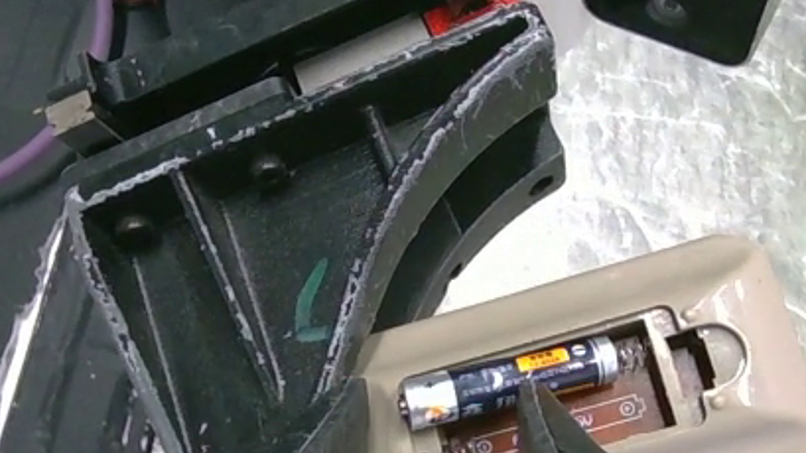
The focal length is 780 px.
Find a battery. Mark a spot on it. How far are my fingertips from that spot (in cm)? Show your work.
Where the fingertips would meet: at (438, 403), depth ≈ 14.9 cm
Battery: at (440, 398), depth ≈ 15.0 cm
Ahead = object depth - fingertip depth = 15.0 - 14.9 = 0.1 cm
Right of the fingertips ≈ 0.0 cm
Down from the fingertips ≈ -0.1 cm
Distance = √(ahead² + right² + down²) = √(0.1² + 0.0² + (-0.1)²) = 0.1 cm
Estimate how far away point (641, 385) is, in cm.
15.2
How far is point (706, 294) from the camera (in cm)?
15.2
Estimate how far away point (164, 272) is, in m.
0.154
